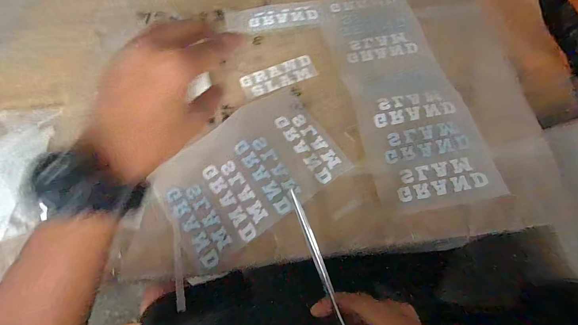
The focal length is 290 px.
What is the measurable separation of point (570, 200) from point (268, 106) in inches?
15.87

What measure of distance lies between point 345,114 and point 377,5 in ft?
0.561

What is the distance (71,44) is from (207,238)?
0.309 meters

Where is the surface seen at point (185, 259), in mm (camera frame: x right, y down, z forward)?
(-95, 90, 266)

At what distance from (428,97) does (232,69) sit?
226mm

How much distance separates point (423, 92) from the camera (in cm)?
32.1

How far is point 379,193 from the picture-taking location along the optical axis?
0.949 feet

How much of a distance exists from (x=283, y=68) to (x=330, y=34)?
0.078 meters

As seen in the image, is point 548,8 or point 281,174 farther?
point 548,8

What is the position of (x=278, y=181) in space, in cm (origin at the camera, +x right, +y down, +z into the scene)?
(-1.0, 1.9, 28.4)

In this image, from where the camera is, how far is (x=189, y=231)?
10.87 inches

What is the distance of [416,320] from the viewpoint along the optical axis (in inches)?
9.69

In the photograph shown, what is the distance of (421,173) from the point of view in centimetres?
29.4

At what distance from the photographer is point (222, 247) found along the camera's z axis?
0.271 m

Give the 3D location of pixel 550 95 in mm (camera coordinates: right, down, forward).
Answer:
(484, -124, 534)

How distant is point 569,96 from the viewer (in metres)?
0.501

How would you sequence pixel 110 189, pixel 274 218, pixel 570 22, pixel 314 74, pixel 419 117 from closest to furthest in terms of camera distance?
pixel 110 189 < pixel 274 218 < pixel 419 117 < pixel 314 74 < pixel 570 22

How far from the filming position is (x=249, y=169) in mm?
291

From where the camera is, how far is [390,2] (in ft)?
1.240

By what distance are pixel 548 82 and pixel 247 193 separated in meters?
0.604

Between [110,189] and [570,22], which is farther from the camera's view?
[570,22]

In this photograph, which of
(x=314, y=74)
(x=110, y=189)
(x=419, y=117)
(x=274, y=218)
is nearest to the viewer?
(x=110, y=189)

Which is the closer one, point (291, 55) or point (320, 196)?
point (320, 196)
